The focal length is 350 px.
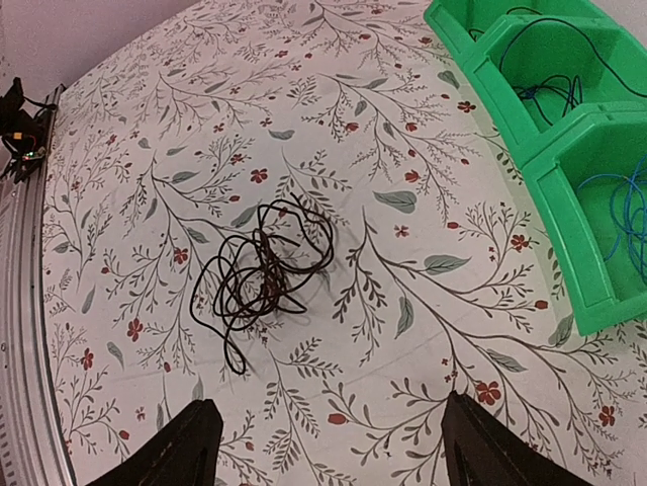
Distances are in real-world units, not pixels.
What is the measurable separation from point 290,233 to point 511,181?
0.18 m

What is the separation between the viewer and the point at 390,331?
211mm

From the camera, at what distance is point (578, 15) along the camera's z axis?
24.9 centimetres

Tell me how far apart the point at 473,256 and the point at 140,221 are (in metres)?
0.29

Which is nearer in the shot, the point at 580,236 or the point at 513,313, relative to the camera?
the point at 580,236

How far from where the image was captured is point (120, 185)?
33.3 centimetres

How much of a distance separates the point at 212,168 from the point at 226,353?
174mm

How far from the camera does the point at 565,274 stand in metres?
0.17

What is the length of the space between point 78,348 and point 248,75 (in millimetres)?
349

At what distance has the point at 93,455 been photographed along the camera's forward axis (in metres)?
0.20

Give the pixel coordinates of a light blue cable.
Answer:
(626,203)

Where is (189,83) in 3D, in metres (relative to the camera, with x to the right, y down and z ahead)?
(-0.179, -0.207, 0.400)

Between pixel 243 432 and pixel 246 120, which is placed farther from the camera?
pixel 246 120

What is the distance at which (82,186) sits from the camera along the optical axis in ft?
1.16

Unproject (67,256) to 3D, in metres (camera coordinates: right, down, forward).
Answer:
(-0.282, 0.017, 0.304)

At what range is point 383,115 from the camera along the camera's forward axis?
298 mm

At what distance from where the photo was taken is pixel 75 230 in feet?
1.05

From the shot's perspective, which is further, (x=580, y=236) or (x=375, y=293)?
(x=375, y=293)
